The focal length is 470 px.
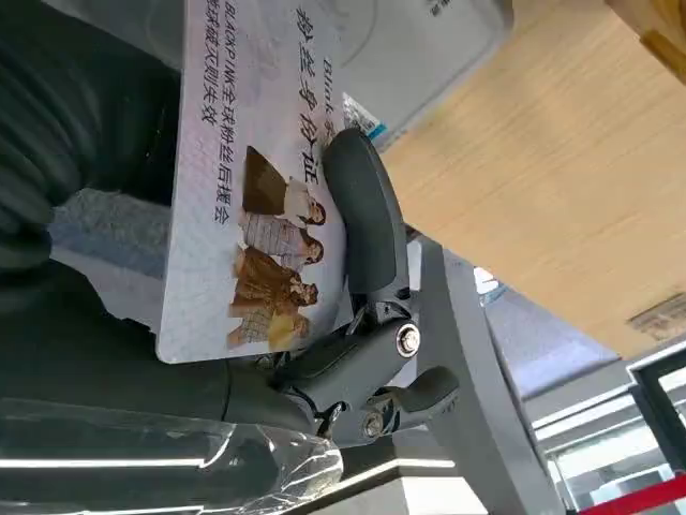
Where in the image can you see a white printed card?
(241,181)

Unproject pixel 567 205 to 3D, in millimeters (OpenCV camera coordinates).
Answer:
(132, -31, 263)

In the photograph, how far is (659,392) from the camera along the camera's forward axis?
287.6 centimetres

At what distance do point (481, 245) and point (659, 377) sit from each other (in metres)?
3.40

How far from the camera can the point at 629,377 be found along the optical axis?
9.381 feet

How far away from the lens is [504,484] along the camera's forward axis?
1028 millimetres

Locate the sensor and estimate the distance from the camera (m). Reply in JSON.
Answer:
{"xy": [403, 42], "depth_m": 0.142}

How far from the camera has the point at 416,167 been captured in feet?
0.72

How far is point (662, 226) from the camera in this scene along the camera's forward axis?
1.000 feet

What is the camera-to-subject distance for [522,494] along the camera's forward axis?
102.0cm

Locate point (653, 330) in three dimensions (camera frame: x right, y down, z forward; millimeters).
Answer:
(324, 77, 458)

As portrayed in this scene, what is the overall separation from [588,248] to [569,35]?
0.579ft

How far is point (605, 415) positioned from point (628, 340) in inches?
123.99

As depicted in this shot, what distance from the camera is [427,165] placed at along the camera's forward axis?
220mm

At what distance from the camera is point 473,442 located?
111.6cm

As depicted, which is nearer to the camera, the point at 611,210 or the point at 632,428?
the point at 611,210

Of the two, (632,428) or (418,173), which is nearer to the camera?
(418,173)

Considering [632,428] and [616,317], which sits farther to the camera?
[632,428]

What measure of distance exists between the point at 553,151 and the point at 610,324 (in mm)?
278
